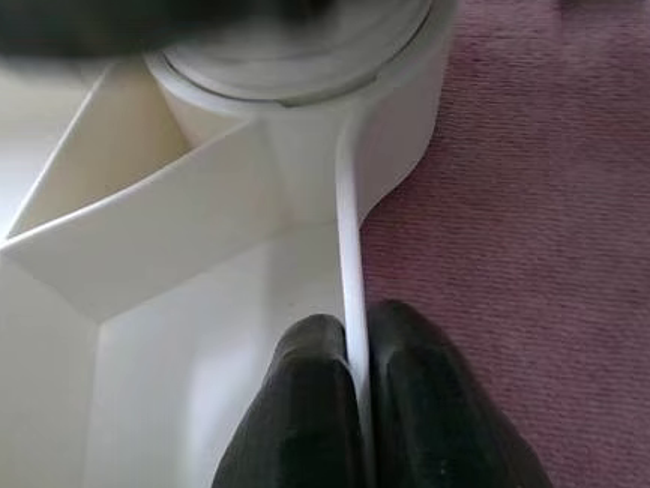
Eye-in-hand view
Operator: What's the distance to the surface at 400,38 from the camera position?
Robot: The depth is 12.4 centimeters.
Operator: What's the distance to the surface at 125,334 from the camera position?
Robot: The depth is 15.6 centimeters.
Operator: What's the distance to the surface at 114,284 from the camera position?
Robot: The depth is 15.1 centimeters.
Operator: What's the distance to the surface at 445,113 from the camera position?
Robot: The depth is 16.6 centimeters.
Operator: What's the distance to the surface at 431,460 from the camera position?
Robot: The depth is 6.0 centimeters.
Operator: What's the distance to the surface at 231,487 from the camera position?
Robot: The depth is 6.2 centimeters.
